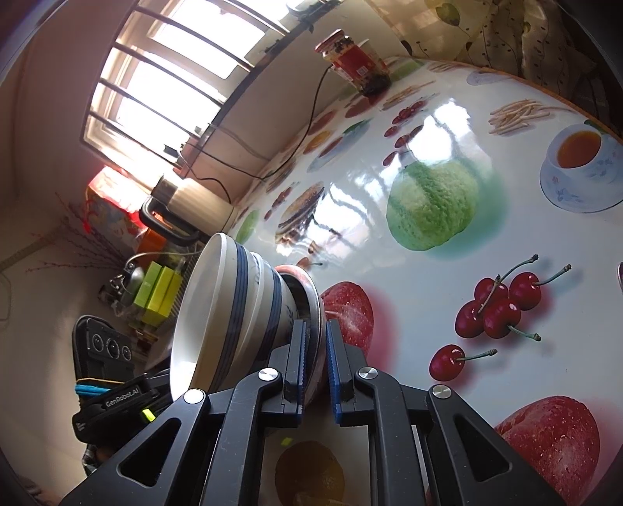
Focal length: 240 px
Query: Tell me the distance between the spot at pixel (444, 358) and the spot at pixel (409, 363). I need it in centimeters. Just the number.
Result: 2.0
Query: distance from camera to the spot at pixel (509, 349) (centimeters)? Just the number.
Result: 7.3
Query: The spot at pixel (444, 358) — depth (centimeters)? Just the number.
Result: 9.6
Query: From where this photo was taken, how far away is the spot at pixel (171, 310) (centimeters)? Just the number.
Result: 57.8
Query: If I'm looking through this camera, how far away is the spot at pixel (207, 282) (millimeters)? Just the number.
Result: 177
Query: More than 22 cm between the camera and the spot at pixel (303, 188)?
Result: Yes.
